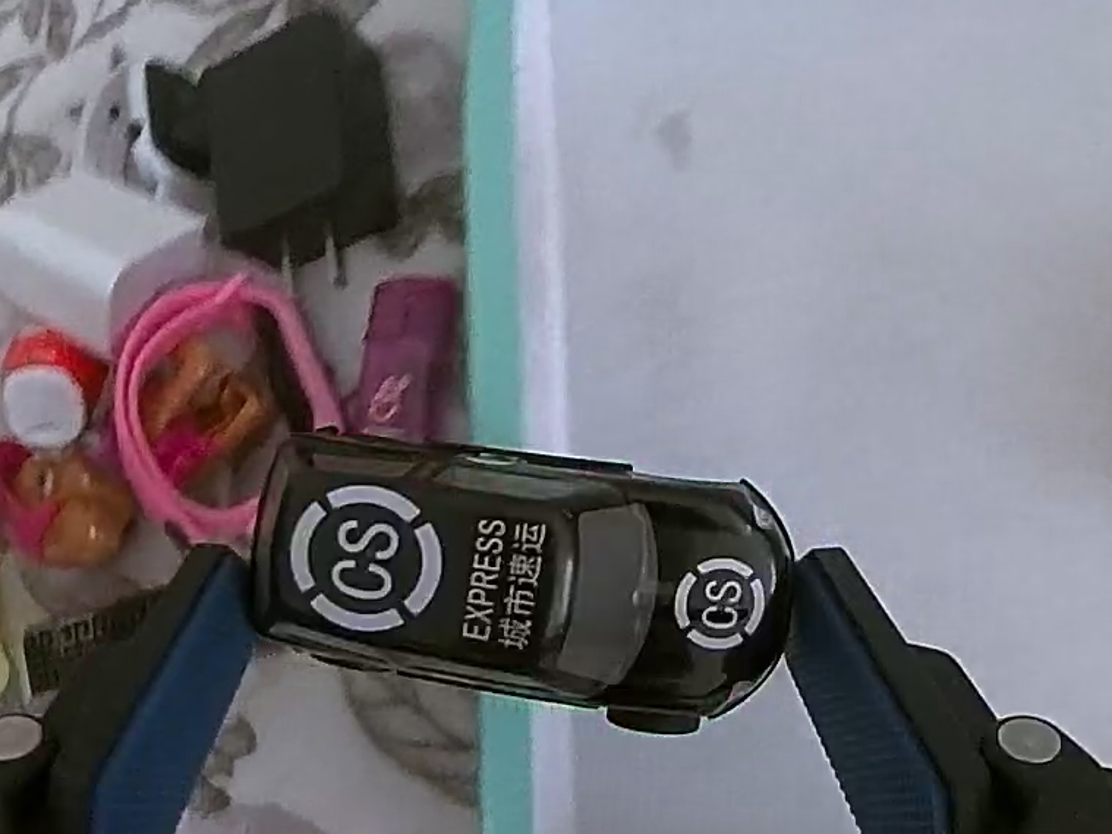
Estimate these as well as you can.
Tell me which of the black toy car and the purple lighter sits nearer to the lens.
The black toy car
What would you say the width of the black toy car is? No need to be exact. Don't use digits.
Three centimetres
